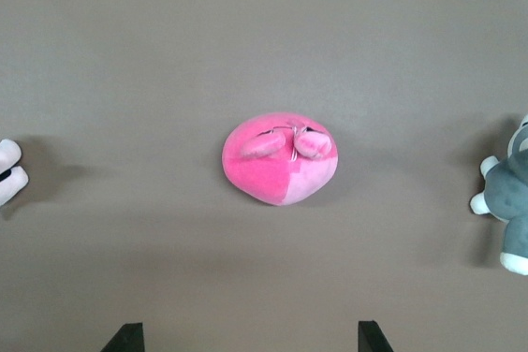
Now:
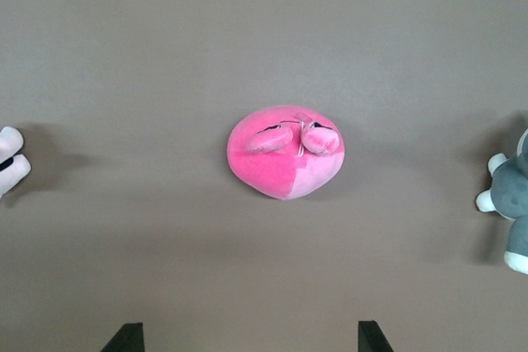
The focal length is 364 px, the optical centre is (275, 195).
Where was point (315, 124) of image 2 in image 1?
[308, 129]
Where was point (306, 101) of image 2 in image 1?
[299, 109]
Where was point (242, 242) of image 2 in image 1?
[238, 250]
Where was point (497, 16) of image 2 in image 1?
[483, 23]
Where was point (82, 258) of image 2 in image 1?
[80, 269]
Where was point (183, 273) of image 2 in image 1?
[180, 282]
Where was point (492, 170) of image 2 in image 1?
[485, 173]
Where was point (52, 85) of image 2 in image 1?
[50, 98]
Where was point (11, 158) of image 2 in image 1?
[9, 170]
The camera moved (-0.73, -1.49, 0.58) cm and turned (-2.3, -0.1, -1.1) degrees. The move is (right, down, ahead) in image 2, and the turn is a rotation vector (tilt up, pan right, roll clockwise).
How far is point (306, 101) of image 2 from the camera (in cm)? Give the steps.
Same point in image 1: (299, 109)
Lens distortion: small
Corrected for the turn = (299, 109) rotated by (2.3, 0.1, 1.1) degrees = (302, 94)
Parallax in y = 94 − 101 = -7 px, too small to triangulate
Depth ≈ 65.5 cm
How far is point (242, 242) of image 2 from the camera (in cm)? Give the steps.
Same point in image 1: (238, 250)
Lens distortion: small
Corrected for the turn = (238, 250) rotated by (2.3, 0.1, 1.1) degrees = (238, 234)
Parallax in y = 234 − 242 = -8 px, too small to triangulate
Depth ≈ 69.9 cm
